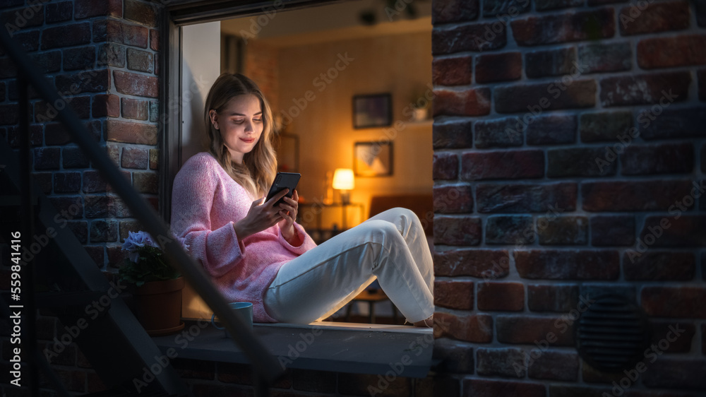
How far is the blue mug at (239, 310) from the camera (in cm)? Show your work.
Opposite edges: (210, 319), (252, 319)
Physical size ≈ 13.2 cm
Size in the image = 252 - 210 = 42 px
Focal length ≈ 570 px
Depth = focal length × physical size / size in the image = 570 × 13.2 / 42 = 179.1 cm
